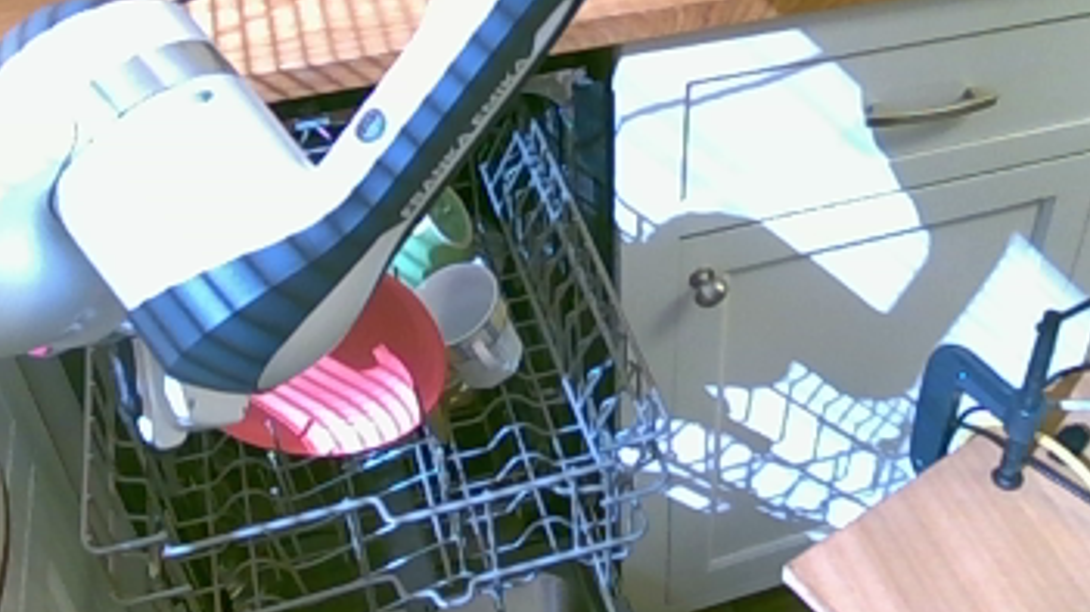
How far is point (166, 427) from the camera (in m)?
0.64
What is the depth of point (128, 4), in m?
0.50
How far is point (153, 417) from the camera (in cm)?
63.0
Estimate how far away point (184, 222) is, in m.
0.47
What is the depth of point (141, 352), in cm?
62.8
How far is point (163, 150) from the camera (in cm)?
47.7
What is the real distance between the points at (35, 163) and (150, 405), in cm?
19.6
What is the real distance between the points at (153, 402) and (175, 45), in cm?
21.8
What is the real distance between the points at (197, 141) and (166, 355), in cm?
8.5
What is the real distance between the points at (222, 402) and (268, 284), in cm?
23.7
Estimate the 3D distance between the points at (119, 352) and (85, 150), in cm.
16.5
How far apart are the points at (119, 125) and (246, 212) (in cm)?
6.1
